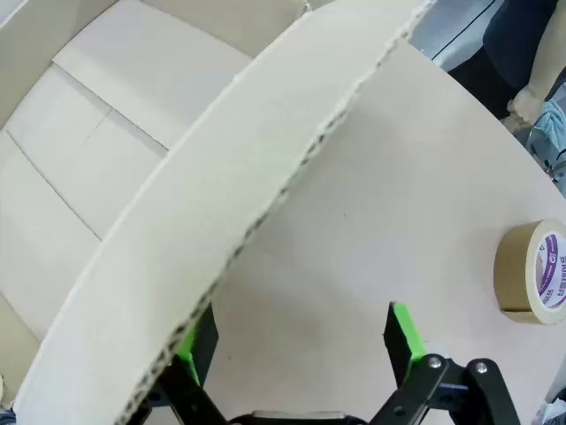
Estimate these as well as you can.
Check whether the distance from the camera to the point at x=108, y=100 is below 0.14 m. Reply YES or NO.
NO
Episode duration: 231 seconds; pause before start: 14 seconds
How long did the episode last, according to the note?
The episode lasted 231 seconds.
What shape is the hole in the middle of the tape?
Round, like a circle
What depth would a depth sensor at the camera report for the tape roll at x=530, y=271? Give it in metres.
0.230 m
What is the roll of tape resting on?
The roll of tape is on the pale table.
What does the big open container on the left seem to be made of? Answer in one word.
Cardboard
